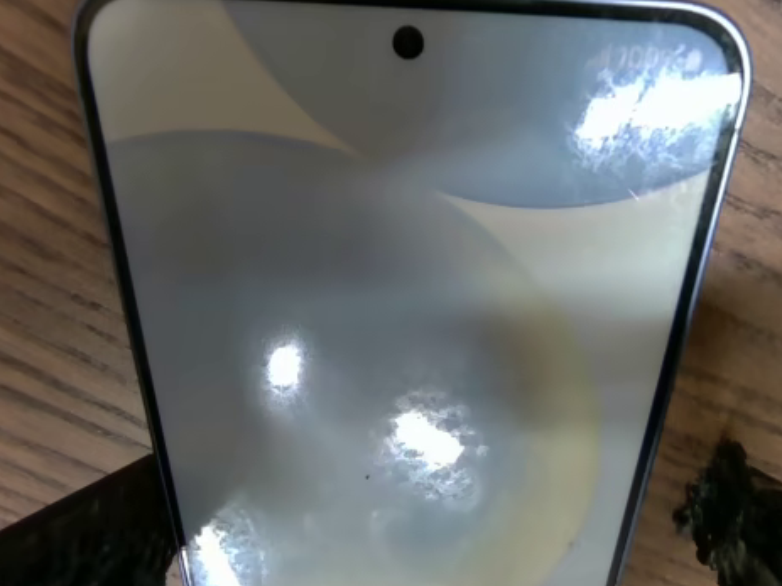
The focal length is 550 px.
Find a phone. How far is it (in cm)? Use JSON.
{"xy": [412, 169], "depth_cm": 6.7}
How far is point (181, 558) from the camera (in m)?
0.096
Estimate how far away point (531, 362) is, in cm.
7.8
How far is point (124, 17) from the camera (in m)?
0.063
